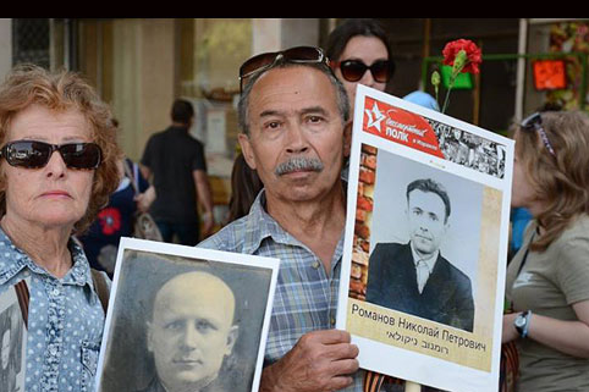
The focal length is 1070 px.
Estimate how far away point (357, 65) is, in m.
4.266
